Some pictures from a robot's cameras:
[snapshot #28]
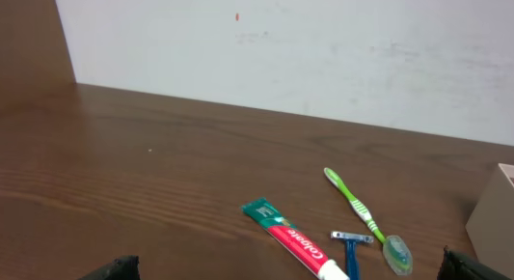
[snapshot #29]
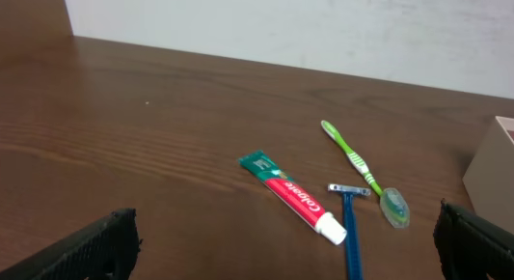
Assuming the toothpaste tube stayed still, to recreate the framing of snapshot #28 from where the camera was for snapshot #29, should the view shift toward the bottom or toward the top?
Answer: Toward the top
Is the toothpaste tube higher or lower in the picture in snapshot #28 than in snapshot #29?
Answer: Lower
